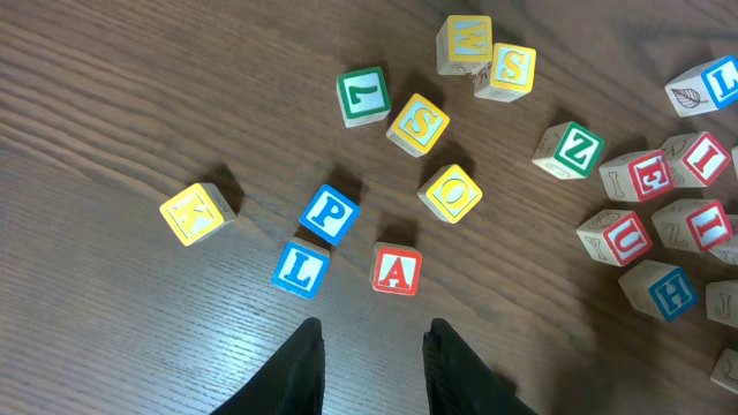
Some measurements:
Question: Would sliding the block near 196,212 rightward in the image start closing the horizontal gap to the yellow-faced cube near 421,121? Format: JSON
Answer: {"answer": "yes"}

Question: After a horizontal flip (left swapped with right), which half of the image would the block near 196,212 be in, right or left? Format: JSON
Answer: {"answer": "right"}

